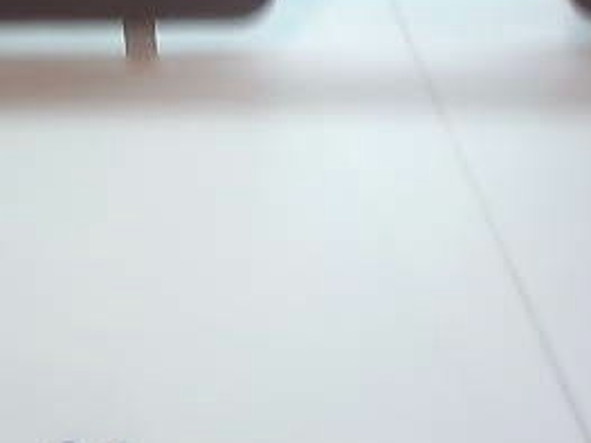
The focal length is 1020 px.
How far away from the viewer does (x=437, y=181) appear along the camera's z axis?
1.900 ft

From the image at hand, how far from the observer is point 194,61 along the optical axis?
0.731 meters

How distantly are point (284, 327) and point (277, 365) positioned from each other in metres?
0.027

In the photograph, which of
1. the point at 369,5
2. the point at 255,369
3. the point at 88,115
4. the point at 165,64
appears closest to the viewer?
the point at 255,369

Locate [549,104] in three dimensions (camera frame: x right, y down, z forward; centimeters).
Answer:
(16.2, -7.6, 67.1)

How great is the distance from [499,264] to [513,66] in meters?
0.262

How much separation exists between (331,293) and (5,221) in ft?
0.581

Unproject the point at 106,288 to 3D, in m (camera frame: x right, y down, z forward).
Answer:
(-0.088, 0.032, 0.479)

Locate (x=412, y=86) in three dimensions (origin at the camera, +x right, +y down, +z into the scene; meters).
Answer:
(0.079, -0.091, 0.694)

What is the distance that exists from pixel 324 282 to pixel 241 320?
0.162 feet

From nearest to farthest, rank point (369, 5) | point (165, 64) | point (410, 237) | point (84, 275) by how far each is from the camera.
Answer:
point (84, 275) → point (410, 237) → point (165, 64) → point (369, 5)

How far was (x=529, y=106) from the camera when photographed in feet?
2.188

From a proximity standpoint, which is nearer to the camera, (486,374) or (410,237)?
(486,374)

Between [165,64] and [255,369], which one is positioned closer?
[255,369]

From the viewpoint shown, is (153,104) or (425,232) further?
(153,104)

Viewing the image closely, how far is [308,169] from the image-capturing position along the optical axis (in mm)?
587

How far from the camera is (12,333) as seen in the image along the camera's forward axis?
1.469ft

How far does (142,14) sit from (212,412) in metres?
0.386

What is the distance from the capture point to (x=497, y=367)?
1.448 feet

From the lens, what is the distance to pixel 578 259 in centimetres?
51.3

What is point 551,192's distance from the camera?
0.571 metres

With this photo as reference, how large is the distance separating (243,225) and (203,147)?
0.310ft

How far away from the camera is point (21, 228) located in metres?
0.525
